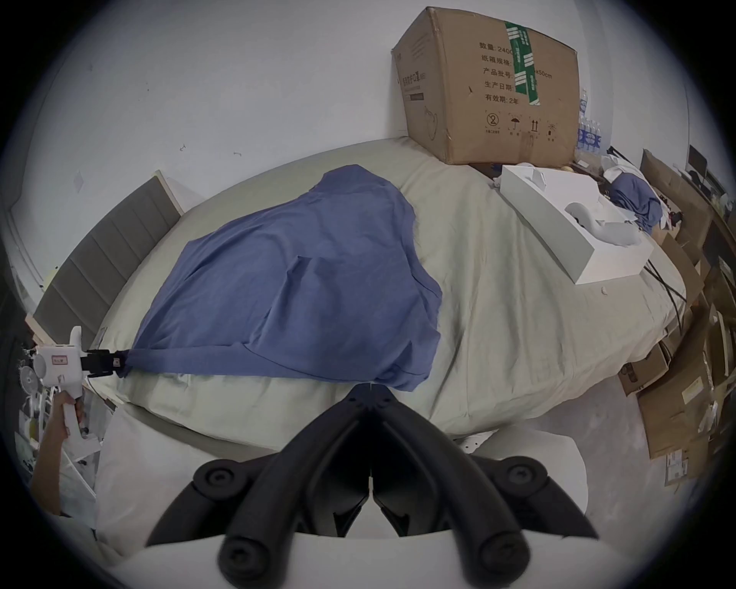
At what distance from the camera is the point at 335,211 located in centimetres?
41.3

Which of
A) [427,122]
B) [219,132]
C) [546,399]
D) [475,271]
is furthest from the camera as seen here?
[219,132]

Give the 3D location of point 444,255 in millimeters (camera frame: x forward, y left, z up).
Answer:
(285, -105, 54)

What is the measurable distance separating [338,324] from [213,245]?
1.516 ft

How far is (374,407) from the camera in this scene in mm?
82

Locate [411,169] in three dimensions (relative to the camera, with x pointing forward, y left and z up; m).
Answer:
(0.535, -0.120, 0.347)

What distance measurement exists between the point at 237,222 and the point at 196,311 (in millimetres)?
308

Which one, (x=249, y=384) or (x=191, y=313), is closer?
(x=249, y=384)

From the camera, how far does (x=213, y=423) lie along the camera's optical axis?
0.606 ft

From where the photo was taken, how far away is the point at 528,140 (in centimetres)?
44.8

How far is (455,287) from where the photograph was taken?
245 millimetres

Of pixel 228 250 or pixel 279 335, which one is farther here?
pixel 228 250

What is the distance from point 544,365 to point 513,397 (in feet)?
0.15

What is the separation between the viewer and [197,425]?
183 mm

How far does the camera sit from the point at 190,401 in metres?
0.20

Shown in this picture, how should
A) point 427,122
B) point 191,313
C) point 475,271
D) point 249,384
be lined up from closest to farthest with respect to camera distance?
point 249,384 → point 475,271 → point 191,313 → point 427,122

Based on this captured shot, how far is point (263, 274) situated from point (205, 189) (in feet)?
4.17

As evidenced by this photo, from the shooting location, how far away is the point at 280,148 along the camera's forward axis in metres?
0.95

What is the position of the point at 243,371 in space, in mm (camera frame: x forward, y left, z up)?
(214, 142, -88)

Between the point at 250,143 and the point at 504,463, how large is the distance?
55.17 inches

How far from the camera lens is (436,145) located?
59.5 cm

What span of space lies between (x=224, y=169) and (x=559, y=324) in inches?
60.17
